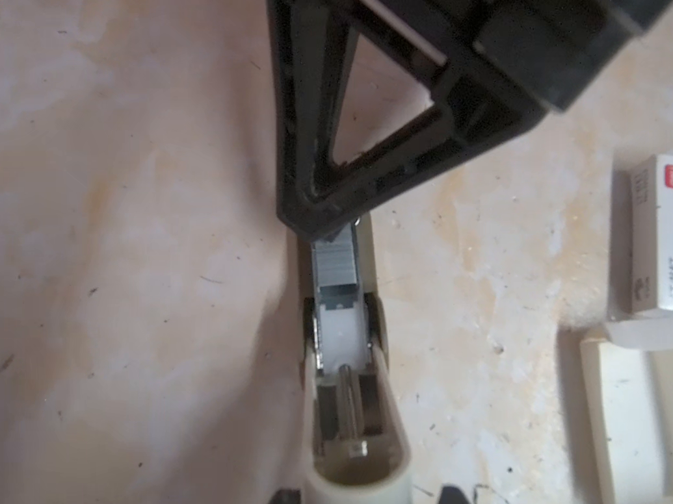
1. Which sits closer to the camera, the surface at (493, 99) or the surface at (201, 394), in this frame? Answer in a sentence.
Between the surface at (493, 99) and the surface at (201, 394), the one that comes first in depth is the surface at (493, 99).
2. Distance of the surface at (452, 226) relative to the surface at (293, 338)? Answer in a sentence.
The distance separating the surface at (293, 338) and the surface at (452, 226) is roughly 2.8 inches.
3. Which is nearer to the camera, would you say: the surface at (452, 226) or the surface at (350, 341)? Answer in a sentence.
Of the surface at (452, 226) and the surface at (350, 341), the shallower in depth is the surface at (350, 341).
4. From this vantage point, how far off is the surface at (293, 338)? Answer in a sentence.
Relative to the camera, the surface at (293, 338) sits at a depth of 6.1 inches.
5. Please compute the straight-line distance between the surface at (493, 99) and the surface at (352, 338). Answer in a sentence.
A string stretched from the surface at (493, 99) to the surface at (352, 338) would measure 3.1 inches.
